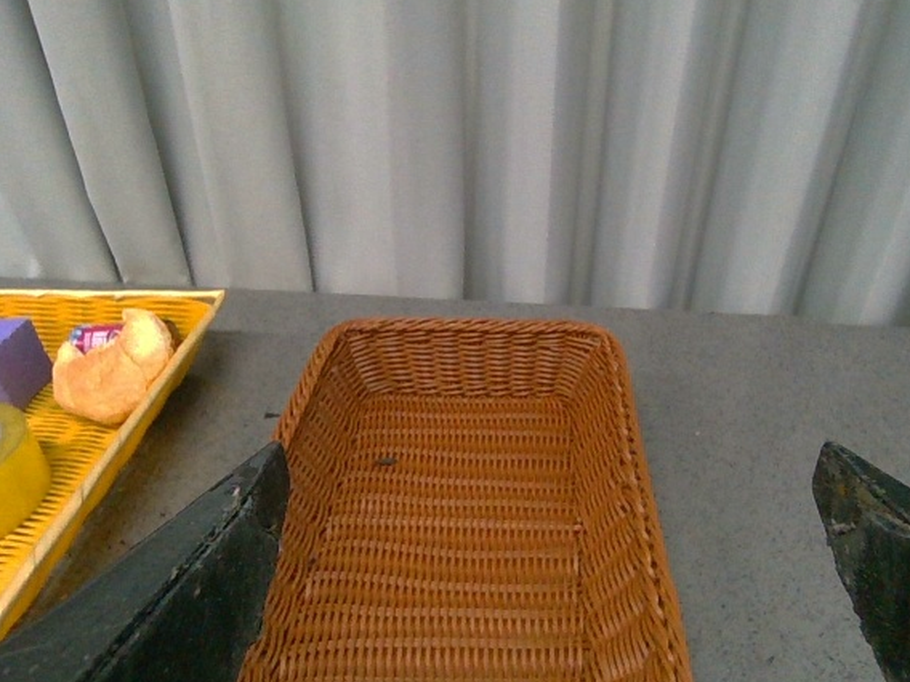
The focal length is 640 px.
Seen from the wrist camera, the yellow basket seen at (24, 564) is offset from the fingertips by 25.9 cm to the left.
According to the wrist camera, the brown basket seen at (473, 540) sits relative to the claw's center line at 26.4 cm down.
For the fingers to line up with the brown basket seen at (473, 540), the hand should shift 1.7 cm to the left.
The approach depth from the fingertips to the yellow basket seen at (24, 564) is about 15.2 cm.
